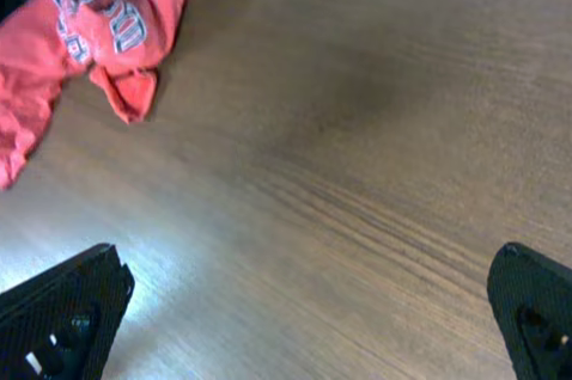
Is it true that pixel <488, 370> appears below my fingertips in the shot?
Yes.
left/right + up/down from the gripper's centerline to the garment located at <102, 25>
Move the gripper 21.1 centimetres to the left and 3.6 centimetres up.
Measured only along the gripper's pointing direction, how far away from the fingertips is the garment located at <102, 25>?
Still 34.2 centimetres.
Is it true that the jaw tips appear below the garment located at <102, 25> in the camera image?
Yes.
